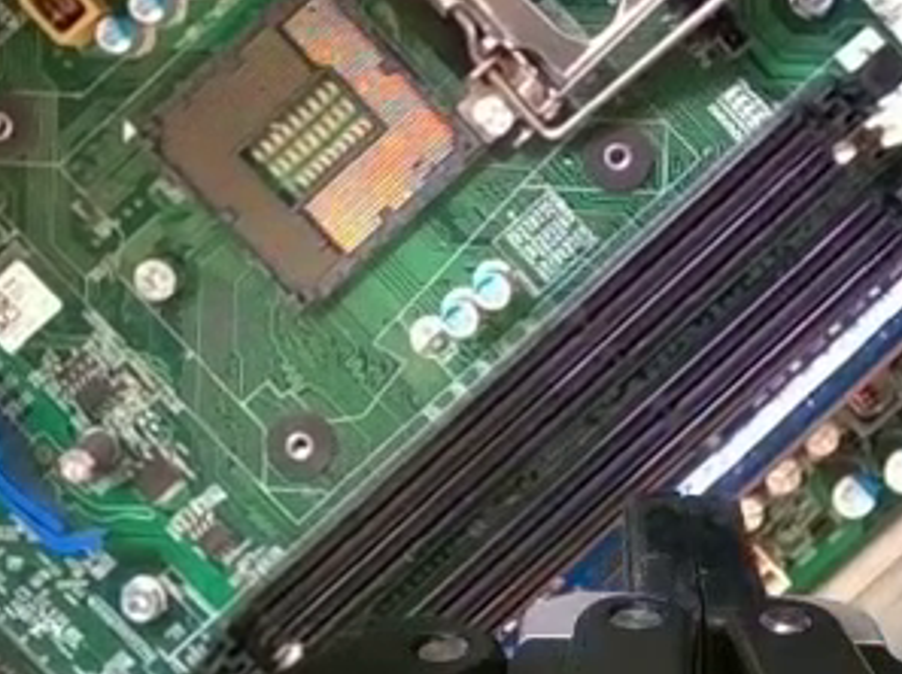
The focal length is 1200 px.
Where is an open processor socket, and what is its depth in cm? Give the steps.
Position in the image: (311, 135)
Endpoints: (226, 51), (396, 230)
Span in pixels = √((396 − 226)² + (230 − 51)²) = 247 px
Actual span ≈ 4.1 cm
Distance from the camera = focal length × actual span ÷ span in pixels = 1200 × 4.1 ÷ 247 = 19.9 cm
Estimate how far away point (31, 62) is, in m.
0.204
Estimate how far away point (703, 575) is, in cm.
12.9
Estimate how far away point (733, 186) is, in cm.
20.4
